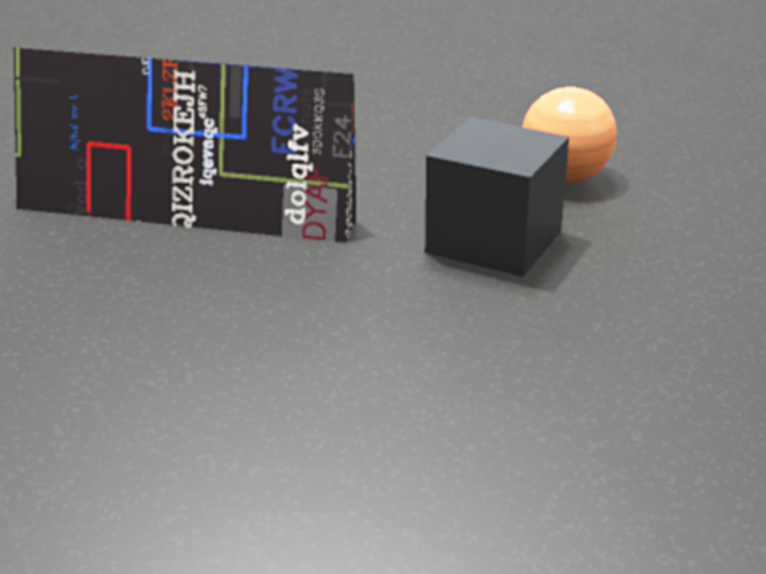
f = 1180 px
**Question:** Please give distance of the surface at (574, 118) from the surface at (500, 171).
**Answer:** 0.075 m

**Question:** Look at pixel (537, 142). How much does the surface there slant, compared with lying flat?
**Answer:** 0 degrees

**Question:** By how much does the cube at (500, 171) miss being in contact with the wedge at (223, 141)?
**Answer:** 0.032 m

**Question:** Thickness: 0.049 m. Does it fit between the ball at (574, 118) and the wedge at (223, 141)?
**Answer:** yep

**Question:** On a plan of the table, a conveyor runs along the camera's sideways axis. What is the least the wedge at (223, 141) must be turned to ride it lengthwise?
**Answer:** 12 degrees

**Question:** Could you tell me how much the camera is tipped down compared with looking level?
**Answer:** 30 degrees

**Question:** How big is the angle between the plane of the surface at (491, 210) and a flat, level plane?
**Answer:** 90 degrees

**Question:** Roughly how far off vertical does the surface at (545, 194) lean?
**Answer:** 0 degrees

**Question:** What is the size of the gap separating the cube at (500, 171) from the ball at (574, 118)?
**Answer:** 0.027 m

